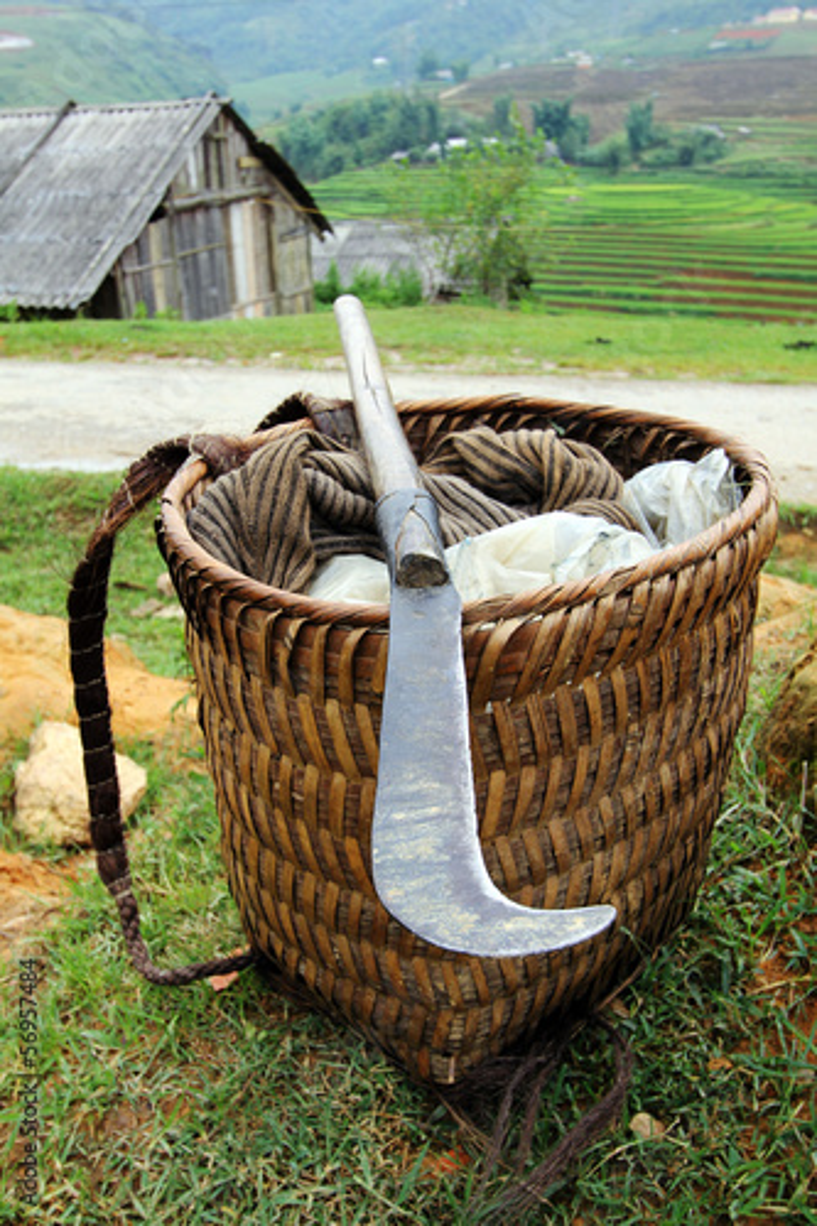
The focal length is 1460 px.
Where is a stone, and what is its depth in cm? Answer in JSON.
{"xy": [65, 788], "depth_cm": 156.6}
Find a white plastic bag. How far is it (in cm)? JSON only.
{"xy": [565, 538], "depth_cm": 112.9}
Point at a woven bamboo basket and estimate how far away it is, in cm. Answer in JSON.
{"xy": [538, 751], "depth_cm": 97.4}
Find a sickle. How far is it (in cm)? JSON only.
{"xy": [433, 712], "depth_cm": 85.6}
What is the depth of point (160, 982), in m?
1.198
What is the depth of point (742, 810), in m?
1.340
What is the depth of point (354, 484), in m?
1.192
